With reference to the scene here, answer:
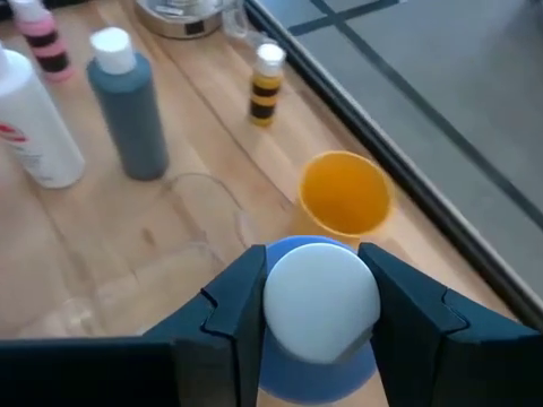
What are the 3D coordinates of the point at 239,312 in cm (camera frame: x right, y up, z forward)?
(-0.6, -2.0, 6.6)

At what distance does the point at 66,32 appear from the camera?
49.0 cm

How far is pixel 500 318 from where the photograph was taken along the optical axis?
0.063m

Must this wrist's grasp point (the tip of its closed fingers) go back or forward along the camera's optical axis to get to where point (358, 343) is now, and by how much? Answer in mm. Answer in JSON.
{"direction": "back", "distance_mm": 28}

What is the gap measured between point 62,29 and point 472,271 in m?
0.596

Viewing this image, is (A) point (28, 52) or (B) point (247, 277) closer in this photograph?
(B) point (247, 277)

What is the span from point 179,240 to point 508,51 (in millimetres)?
2415

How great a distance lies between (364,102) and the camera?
1.699 meters

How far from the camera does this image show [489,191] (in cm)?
155.0

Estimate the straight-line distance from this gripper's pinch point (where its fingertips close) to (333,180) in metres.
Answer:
0.240

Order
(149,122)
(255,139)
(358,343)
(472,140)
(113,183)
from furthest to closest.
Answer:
(472,140), (255,139), (113,183), (149,122), (358,343)

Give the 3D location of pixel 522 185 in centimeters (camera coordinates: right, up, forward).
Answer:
(113.2, 7.9, 159.5)

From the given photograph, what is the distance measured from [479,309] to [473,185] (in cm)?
171.4

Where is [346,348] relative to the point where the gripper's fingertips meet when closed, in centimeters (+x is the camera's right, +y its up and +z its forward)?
(0.2, -1.4, -2.9)

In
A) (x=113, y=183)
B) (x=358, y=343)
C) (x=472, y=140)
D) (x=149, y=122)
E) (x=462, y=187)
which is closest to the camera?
(x=358, y=343)

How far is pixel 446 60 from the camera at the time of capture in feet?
6.335

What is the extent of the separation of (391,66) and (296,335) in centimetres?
201.4

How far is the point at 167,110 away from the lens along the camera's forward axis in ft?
1.483

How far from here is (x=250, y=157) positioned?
43.5 cm

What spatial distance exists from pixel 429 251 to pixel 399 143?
4.281ft

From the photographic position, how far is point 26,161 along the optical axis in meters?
0.339

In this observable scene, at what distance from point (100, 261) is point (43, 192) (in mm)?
99

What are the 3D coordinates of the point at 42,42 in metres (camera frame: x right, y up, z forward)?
(-0.249, 0.175, 0.403)

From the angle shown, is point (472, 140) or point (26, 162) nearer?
point (26, 162)

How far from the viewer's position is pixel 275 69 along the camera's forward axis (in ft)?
1.262

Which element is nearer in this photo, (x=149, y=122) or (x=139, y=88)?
(x=139, y=88)

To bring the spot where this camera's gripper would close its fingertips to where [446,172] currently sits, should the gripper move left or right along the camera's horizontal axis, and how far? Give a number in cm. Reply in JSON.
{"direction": "right", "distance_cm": 75.1}
